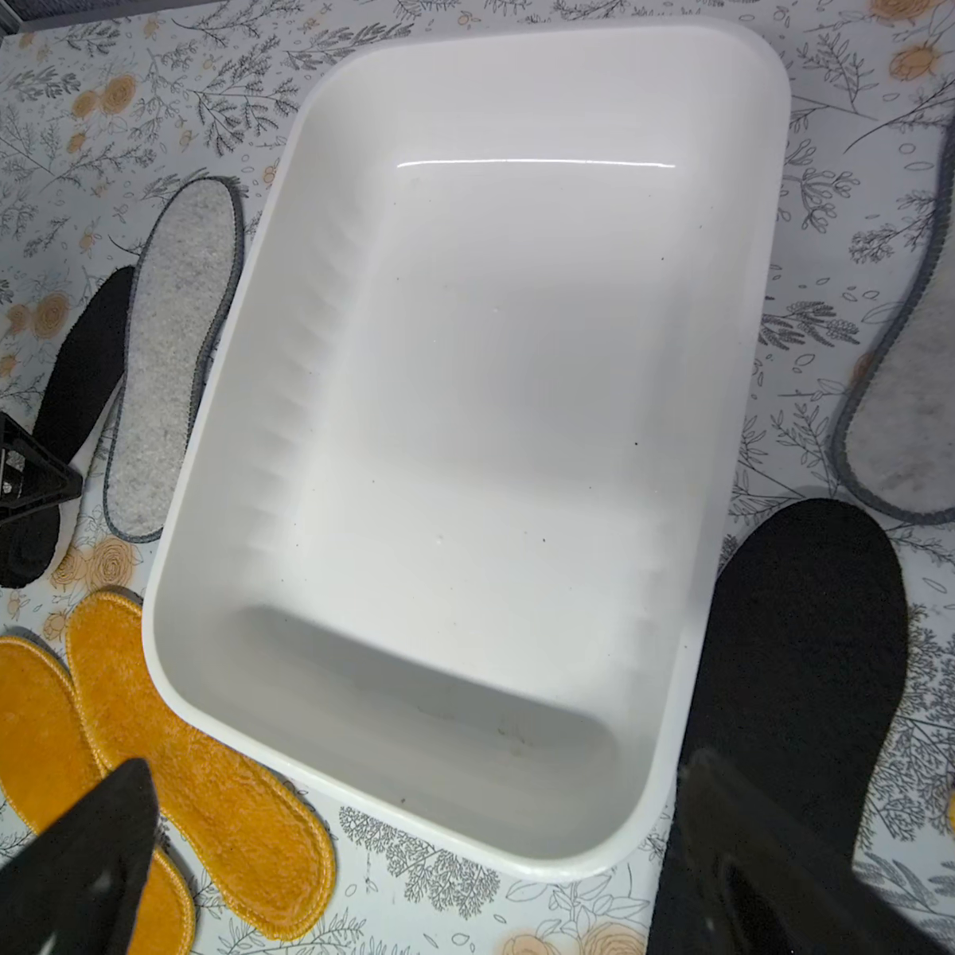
Counting the black insole located at 801,668 and the light grey felt insole located at 192,256, how many lie further right in the image than the light grey felt insole located at 192,256: none or one?
Answer: one
Counting sideways only, which of the light grey felt insole located at 192,256 or the black insole located at 801,668 sits farther from the left side of the frame?
Answer: the black insole
